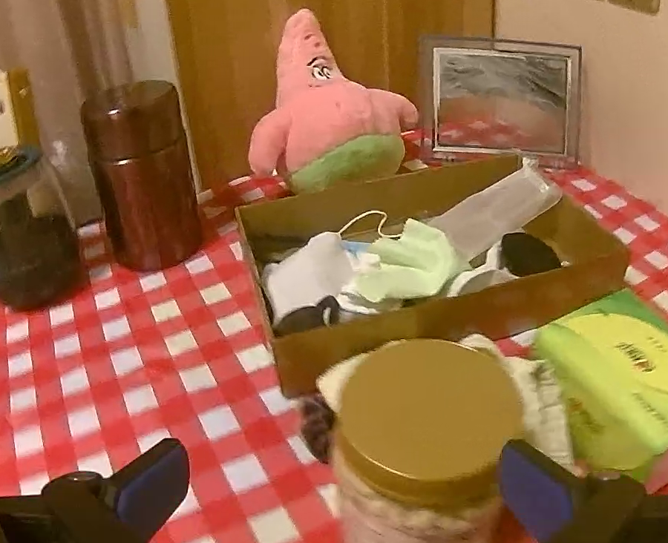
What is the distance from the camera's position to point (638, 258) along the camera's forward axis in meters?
0.556

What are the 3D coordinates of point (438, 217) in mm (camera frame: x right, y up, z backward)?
(114, 60, -603)

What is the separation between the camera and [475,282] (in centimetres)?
46.9

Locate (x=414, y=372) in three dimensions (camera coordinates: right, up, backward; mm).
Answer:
(41, -52, -280)

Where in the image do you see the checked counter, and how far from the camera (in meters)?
(100, 377), 0.473 meters

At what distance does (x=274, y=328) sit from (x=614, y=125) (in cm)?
55.3

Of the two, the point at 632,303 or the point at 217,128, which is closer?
the point at 632,303

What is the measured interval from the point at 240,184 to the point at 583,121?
49.8 centimetres

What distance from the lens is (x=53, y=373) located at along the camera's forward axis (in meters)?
0.478

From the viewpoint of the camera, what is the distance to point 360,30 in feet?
2.406

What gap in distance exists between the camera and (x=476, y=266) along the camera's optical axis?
54.7cm

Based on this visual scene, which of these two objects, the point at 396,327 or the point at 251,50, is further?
the point at 251,50

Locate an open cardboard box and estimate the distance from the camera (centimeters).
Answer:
(434, 274), 47.4 centimeters

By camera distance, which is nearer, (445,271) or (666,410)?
(666,410)

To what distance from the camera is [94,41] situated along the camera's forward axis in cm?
130.6

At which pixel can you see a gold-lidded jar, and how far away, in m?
[427, 437], 0.246 m

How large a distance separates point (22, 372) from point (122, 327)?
0.115 m

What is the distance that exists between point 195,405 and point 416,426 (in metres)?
0.250

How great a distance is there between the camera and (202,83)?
67.8 centimetres

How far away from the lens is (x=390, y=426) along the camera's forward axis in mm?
252
